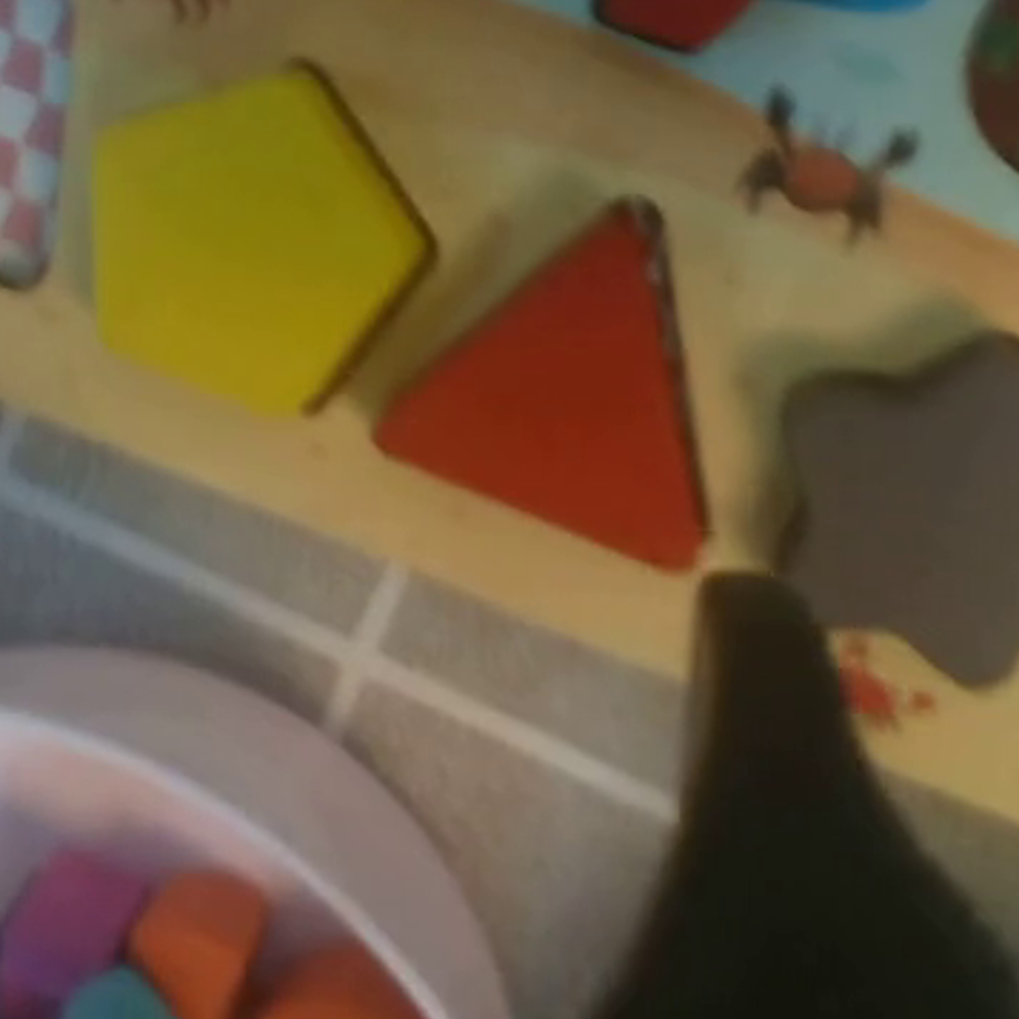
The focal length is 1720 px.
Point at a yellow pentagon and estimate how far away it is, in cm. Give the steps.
Location: (252, 235)
Endpoints: (202, 94), (308, 411)
Apparent size = sqrt((308 - 202)^2 + (411 - 94)^2) = 334 px
True size ≈ 3.6 cm
Distance from the camera = focal length * true size / apparent size = 1720 * 3.6 / 334 = 18.5 cm
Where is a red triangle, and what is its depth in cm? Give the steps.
Location: (563, 389)
Endpoints: (529, 511), (653, 214)
Apparent size = sqrt((653 - 529)^2 + (511 - 214)^2) = 322 px
True size ≈ 3.4 cm
Distance from the camera = focal length * true size / apparent size = 1720 * 3.4 / 322 = 18.2 cm
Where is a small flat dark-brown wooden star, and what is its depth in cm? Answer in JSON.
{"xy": [960, 495], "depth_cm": 17.5}
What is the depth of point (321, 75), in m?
0.187
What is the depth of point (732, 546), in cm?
18.6
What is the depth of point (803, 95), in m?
0.178
